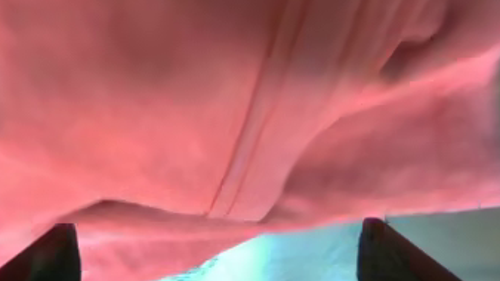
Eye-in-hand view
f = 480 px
Could you work out how far sideways the hand must move to line up with the hem located at (268, 127)? Tell me briefly.
=> Close to 1.7cm right.
How far is it, along the gripper's heading, from the fingertips to the hem located at (268, 127)? Tell me briefly.
=> 6.5cm or so.
